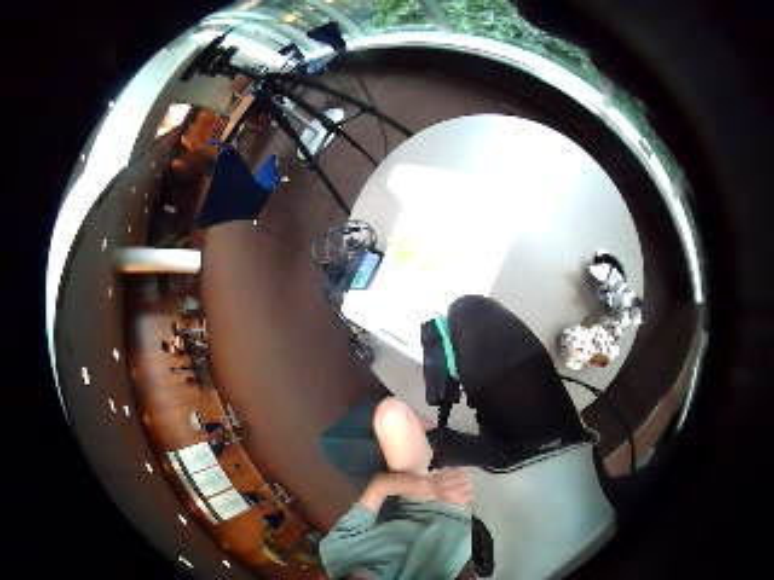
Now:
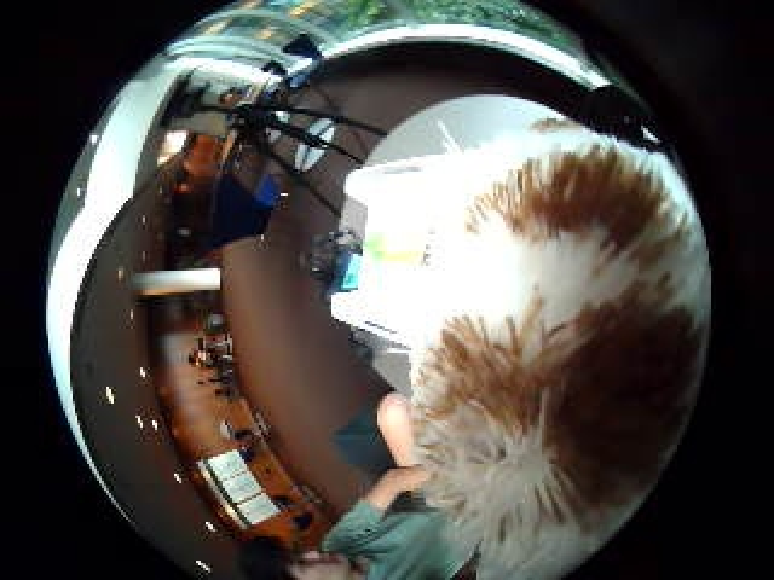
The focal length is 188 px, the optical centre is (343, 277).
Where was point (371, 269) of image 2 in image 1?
[387, 270]
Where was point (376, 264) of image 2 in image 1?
[395, 265]
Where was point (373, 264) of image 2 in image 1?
[392, 265]
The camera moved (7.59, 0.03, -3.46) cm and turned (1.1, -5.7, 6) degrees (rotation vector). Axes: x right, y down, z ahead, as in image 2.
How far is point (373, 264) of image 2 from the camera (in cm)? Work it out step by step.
Same point in image 1: (392, 265)
Lens distortion: small
Corrected for the turn = (392, 265) rotated by (-1.1, 5.7, -6) degrees = (411, 262)
Disparity in x = 411 − 373 = 38 px
Pixels from centre = 411 − 343 = 68 px
Depth = (focal length × move right − pixels from centre × move ahead) ÷ disparity = (188 × 7.59 − 68 × (-3.46)) ÷ 38 = (1426.92 − (-235.28)) ÷ 38 = 1662.2 ÷ 38 = 43.7 cm
